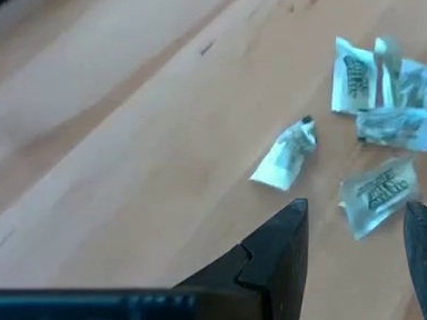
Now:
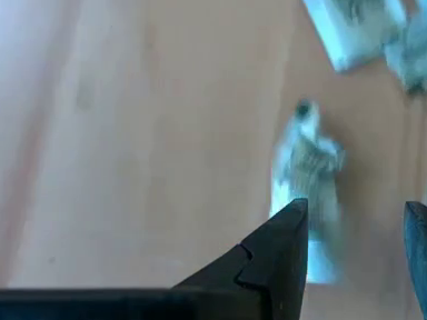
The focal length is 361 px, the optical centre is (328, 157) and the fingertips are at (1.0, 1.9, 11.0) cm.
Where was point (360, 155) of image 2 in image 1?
[320, 153]
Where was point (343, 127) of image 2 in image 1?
[320, 137]
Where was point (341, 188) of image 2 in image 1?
[305, 162]
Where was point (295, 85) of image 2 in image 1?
[309, 106]
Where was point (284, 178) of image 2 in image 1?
[283, 140]
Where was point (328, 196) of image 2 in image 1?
[298, 160]
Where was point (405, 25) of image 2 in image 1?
[372, 109]
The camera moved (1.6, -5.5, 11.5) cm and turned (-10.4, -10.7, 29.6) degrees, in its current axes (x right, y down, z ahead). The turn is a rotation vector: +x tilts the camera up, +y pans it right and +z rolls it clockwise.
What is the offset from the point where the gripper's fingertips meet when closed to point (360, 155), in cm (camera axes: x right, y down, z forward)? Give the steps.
Same point in image 1: (320, 153)
Lens distortion: small
Corrected for the turn = (320, 153) rotated by (10.4, 10.7, -29.6) degrees = (368, 76)
Parallax in y = 76 - 155 = -79 px
Pixels from centre = 76 - 157 = -81 px
Depth = (focal length × move down - pixels from centre × move ahead) / parallax = (361 × (-5.5) - (-81) × 11.5) / (-79) = (-1985.5 - (-931.5)) / (-79) = -1054 / (-79) = 13.3 cm
Right of the camera = (x - centre x) × depth / focal length = (360 - 328) × 13.3 / 361 = 1.2 cm
Down from the camera = (y - centre y) × depth / focal length = (155 - 157) × 13.3 / 361 = -0.1 cm
From the fingertips = (right, down, depth) - fingertips = (1.2, -0.1, 13.3) - (1.0, 1.9, 11.0) = (0.2, -2.0, 2.3) cm
Is that point where the fingertips would close? no
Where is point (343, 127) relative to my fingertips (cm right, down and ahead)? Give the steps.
Same point in image 1: (320, 137)
Lens distortion: small
Corrected for the turn = (320, 137) rotated by (10.4, 10.7, -29.6) degrees = (359, 61)
Parallax in y = 61 - 127 = -66 px
Pixels from centre = 61 - 157 = -96 px
Depth = (focal length × move down - pixels from centre × move ahead) / parallax = (361 × (-5.5) - (-96) × 11.5) / (-66) = (-1985.5 - (-1104)) / (-66) = -881.5 / (-66) = 13.4 cm
Right of the camera = (x - centre x) × depth / focal length = (343 - 328) × 13.4 / 361 = 0.6 cm
Down from the camera = (y - centre y) × depth / focal length = (127 - 157) × 13.4 / 361 = -1.1 cm
From the fingertips = (right, down, depth) - fingertips = (0.6, -1.1, 13.4) - (1.0, 1.9, 11.0) = (-0.4, -3.0, 2.4) cm
Is that point where the fingertips would close? no
